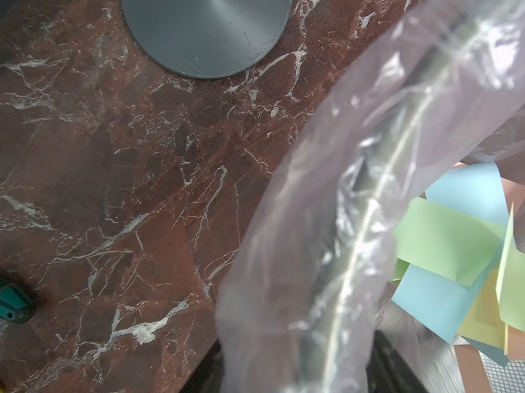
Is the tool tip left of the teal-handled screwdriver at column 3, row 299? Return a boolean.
False

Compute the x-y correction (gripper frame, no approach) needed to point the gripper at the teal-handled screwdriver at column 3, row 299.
Move 12 inches to the left and 5 inches down.

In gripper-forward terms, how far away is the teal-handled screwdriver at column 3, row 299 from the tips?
The teal-handled screwdriver at column 3, row 299 is 5 inches ahead.

